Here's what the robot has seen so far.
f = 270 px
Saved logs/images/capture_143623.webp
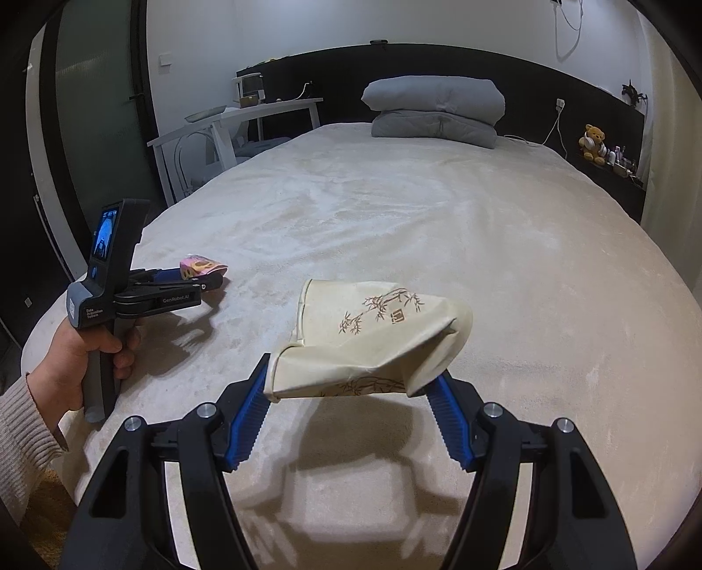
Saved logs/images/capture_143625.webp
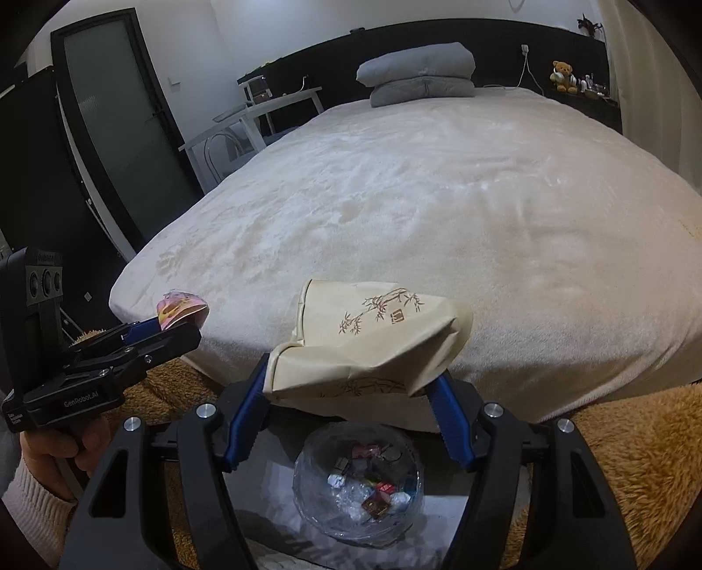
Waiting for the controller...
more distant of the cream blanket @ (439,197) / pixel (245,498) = pixel (245,498)
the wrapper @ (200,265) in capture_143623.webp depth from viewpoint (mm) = 284
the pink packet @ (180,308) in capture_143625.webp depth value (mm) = 149
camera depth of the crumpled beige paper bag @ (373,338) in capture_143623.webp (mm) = 105
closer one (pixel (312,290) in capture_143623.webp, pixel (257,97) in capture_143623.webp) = pixel (312,290) in capture_143623.webp
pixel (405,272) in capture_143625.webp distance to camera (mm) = 250
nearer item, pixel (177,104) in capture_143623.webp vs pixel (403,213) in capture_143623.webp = pixel (403,213) in capture_143623.webp
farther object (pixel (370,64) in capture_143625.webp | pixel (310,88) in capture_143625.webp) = pixel (310,88) in capture_143625.webp
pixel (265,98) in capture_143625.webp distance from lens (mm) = 1259
